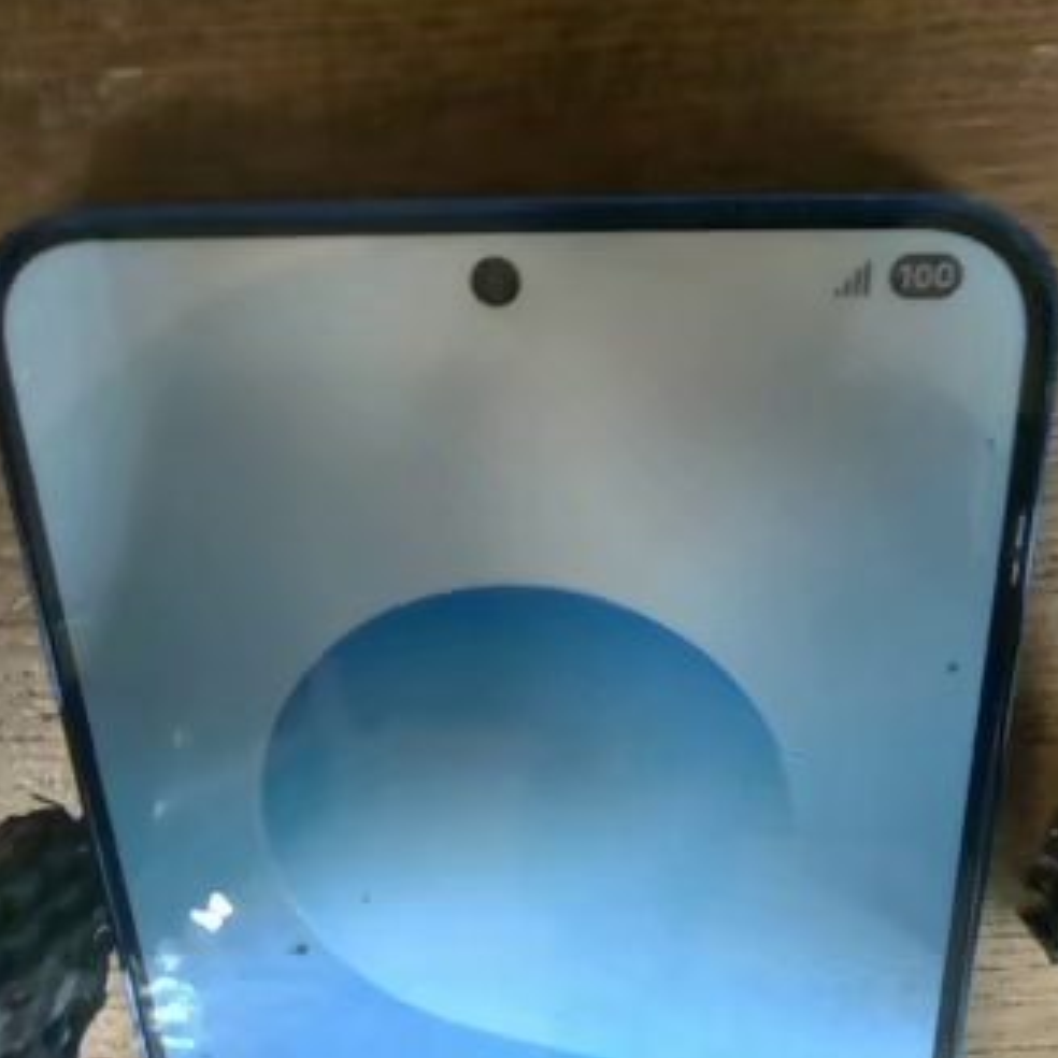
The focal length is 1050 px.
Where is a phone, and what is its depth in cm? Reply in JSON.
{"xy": [524, 488], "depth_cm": 8.0}
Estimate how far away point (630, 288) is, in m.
0.07
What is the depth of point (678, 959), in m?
0.09
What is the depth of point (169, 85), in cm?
7.8
